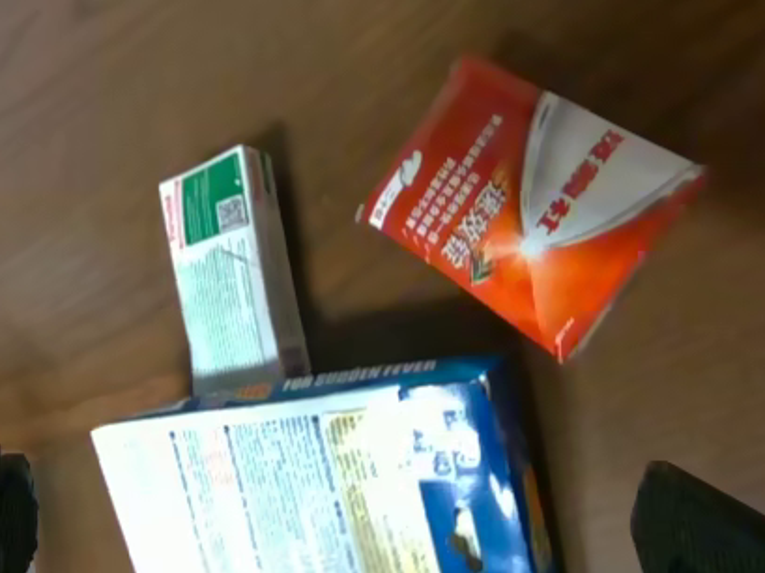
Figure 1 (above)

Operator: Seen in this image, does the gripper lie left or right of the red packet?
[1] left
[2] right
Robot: 1
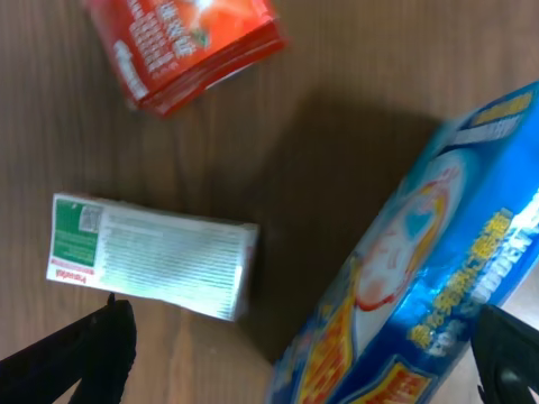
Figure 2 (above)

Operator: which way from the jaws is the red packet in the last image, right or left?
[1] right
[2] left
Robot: 2
